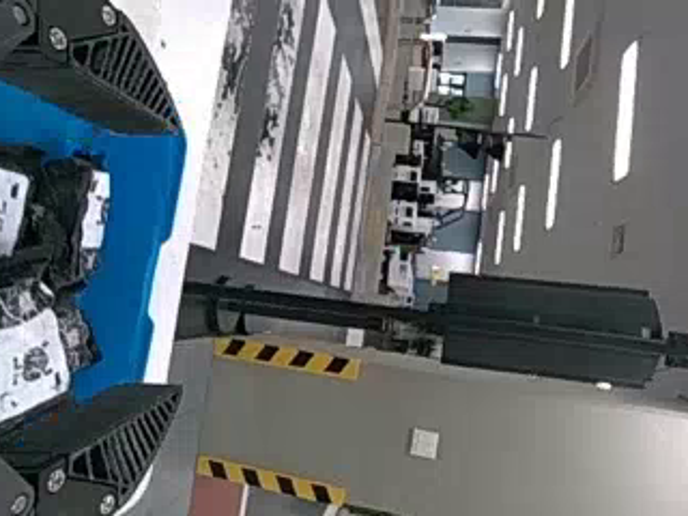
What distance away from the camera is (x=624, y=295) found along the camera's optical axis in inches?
63.65

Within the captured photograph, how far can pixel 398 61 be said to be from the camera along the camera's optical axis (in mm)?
7494

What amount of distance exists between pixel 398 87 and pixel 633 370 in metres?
6.869

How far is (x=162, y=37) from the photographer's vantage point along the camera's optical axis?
0.553 metres

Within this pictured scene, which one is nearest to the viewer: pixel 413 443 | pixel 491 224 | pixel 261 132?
pixel 413 443

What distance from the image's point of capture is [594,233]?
4722mm

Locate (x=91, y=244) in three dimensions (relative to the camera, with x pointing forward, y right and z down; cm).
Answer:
(40.8, -22.1, -1.2)

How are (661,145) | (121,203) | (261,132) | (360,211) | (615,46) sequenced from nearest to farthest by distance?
1. (121,203)
2. (261,132)
3. (661,145)
4. (615,46)
5. (360,211)

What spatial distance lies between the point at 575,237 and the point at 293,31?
3.985m

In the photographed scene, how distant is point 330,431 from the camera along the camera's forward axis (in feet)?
7.767

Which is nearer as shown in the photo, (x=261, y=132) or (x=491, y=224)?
(x=261, y=132)

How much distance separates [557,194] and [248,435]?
17.595 ft

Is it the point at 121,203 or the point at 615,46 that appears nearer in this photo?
the point at 121,203

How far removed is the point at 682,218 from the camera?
3122 mm

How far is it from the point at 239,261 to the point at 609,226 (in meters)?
3.525

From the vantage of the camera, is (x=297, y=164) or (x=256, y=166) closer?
(x=256, y=166)

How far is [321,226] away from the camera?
4525mm

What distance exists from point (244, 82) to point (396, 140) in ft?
16.233

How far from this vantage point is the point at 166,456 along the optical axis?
2.171 m

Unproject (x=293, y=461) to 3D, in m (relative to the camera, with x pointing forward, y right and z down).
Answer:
(2.376, -0.258, 1.035)

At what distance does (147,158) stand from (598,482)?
2.420m

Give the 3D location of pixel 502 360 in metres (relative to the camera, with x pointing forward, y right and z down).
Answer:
(1.674, 0.569, 0.368)

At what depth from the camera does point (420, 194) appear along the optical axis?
31.419 ft
